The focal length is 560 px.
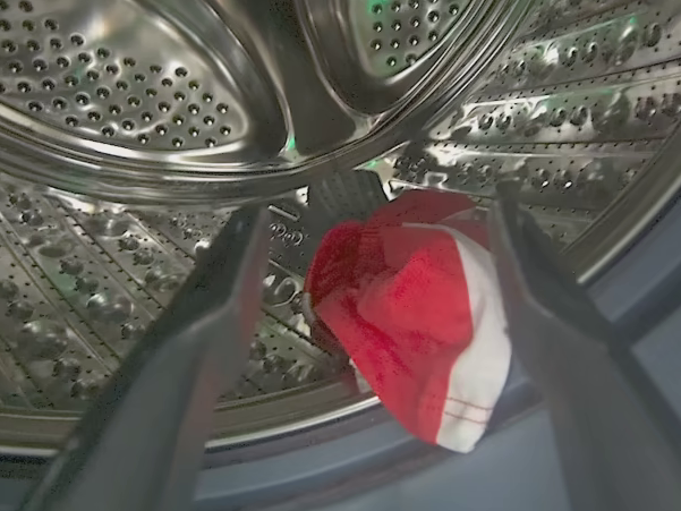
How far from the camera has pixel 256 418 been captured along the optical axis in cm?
25.0

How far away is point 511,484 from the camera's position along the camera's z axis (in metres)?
0.205

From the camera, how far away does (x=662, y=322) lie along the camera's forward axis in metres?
0.195

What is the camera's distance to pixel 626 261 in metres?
0.213

